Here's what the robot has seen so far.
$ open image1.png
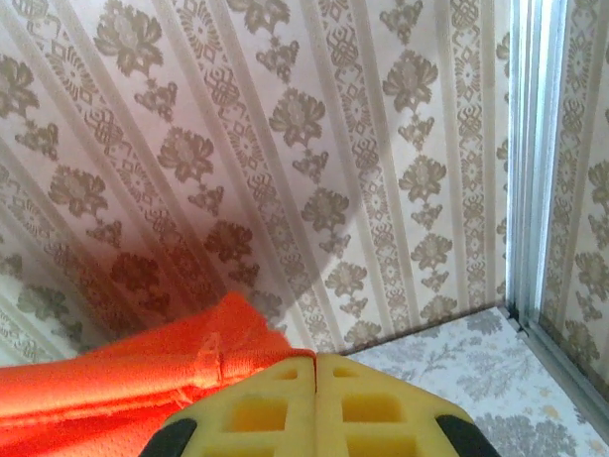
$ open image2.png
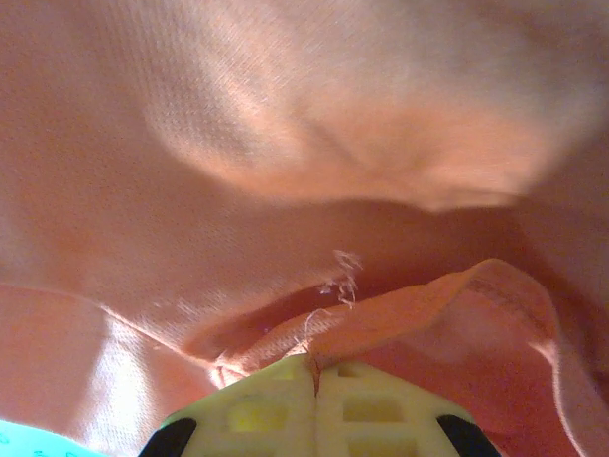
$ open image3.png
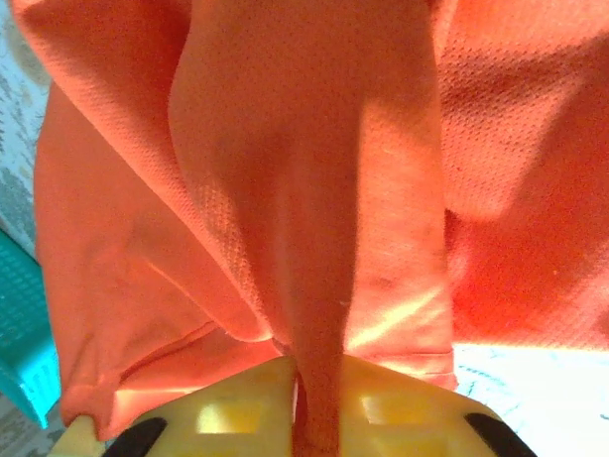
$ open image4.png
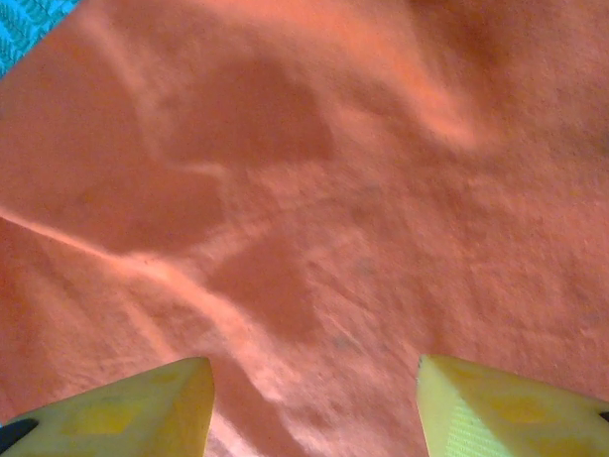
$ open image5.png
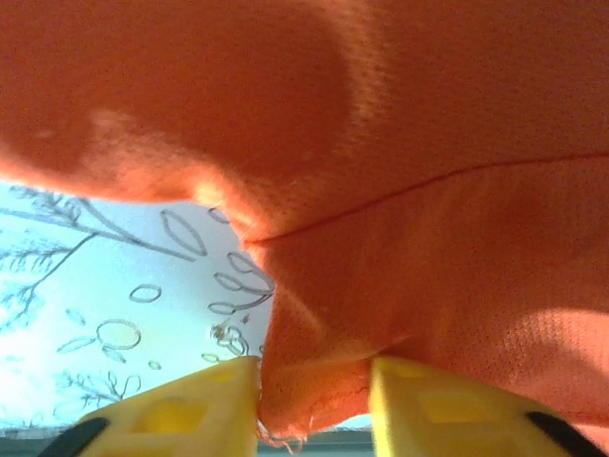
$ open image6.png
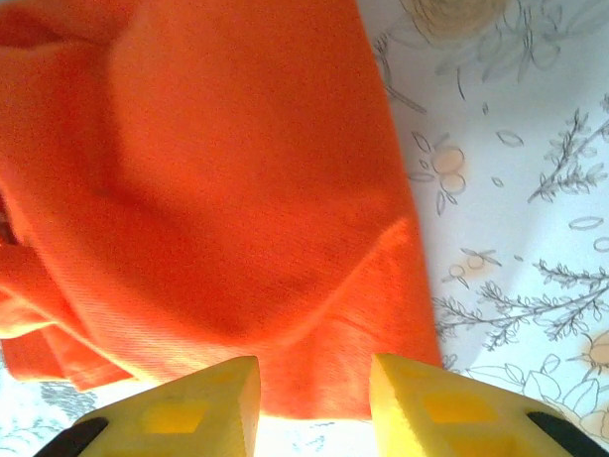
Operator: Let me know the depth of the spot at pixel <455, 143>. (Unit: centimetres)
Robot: 15.6
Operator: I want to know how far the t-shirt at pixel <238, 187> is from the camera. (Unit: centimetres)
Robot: 14.0
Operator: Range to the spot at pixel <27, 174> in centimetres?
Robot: 13.1
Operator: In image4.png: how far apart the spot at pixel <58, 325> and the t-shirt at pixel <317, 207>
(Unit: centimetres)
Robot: 23.9
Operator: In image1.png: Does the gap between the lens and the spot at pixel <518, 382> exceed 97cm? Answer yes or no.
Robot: No
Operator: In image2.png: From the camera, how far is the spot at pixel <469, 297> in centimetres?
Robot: 10.2
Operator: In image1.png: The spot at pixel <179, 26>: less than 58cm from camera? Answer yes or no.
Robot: Yes
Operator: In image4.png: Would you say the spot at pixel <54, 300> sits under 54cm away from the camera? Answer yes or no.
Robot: Yes
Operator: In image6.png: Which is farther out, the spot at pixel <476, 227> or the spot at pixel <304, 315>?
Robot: spot at pixel <476, 227>
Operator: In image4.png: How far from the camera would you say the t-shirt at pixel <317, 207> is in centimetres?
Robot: 16.6
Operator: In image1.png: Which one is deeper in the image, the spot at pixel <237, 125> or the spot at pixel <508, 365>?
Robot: spot at pixel <508, 365>
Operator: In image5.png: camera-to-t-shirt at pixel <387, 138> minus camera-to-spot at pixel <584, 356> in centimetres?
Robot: -2.8
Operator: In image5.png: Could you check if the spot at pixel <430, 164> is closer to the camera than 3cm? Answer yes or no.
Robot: No
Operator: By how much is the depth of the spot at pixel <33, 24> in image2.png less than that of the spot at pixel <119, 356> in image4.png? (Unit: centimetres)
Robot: 16.4
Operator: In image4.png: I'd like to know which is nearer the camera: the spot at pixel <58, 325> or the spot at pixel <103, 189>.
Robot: spot at pixel <103, 189>
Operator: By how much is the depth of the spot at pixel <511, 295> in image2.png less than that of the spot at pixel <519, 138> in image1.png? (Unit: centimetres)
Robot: 39.9
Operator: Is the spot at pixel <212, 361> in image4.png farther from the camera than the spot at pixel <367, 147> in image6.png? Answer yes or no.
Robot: Yes
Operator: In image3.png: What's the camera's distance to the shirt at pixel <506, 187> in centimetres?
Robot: 11.4
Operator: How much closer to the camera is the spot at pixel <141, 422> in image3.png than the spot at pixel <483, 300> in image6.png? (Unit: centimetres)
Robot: 10.8
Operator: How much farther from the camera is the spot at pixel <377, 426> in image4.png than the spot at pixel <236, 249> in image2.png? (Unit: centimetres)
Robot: 6.6
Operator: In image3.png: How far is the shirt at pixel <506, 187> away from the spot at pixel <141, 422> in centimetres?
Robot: 11.0
